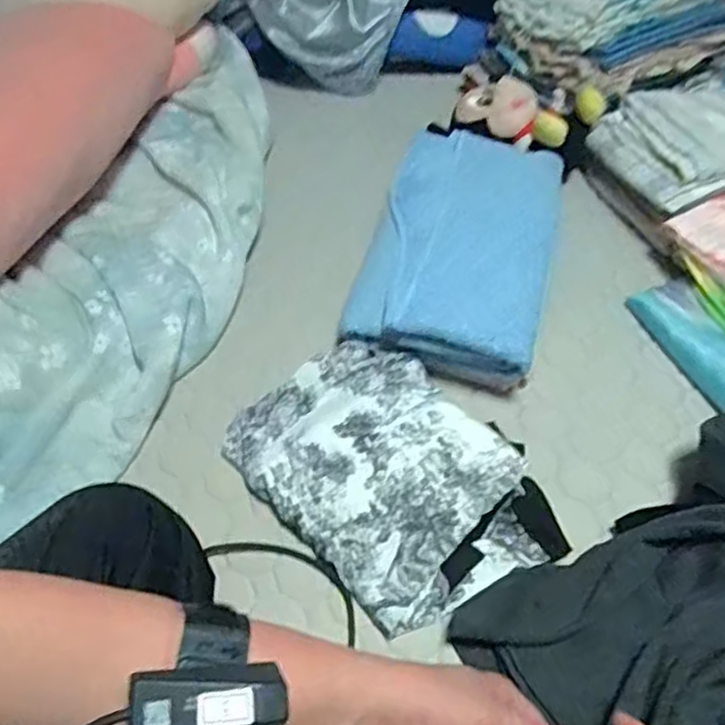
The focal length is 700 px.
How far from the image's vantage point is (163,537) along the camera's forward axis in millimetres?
498

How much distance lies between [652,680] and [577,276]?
47.4cm

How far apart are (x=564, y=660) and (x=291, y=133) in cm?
91.7

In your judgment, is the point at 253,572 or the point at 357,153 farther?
the point at 357,153

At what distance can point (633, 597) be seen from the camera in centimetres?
54.2

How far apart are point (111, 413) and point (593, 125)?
0.700m

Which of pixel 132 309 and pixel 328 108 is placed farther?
pixel 328 108

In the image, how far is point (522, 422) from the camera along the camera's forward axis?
707 mm

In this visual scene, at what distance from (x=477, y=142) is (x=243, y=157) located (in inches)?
11.57

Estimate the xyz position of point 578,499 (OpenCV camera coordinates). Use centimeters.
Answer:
(19.7, 12.5, 65.4)

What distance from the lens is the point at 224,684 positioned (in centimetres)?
31.1

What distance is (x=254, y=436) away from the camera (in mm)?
640

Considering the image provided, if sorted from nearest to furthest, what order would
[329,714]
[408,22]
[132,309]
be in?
[329,714] → [132,309] → [408,22]

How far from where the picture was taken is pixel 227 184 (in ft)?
2.663

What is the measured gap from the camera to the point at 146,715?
300 mm

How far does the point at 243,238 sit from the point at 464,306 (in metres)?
0.290

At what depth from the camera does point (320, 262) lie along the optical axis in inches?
51.25

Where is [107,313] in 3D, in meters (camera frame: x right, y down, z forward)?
(-0.253, -0.048, 0.676)

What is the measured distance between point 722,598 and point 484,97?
2.208 feet

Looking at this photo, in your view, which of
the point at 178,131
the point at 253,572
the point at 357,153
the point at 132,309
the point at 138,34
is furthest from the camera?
the point at 357,153

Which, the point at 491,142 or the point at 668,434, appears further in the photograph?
the point at 491,142

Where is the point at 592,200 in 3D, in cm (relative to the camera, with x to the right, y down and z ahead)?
(30.5, -21.7, 94.6)

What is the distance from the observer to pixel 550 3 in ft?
3.183
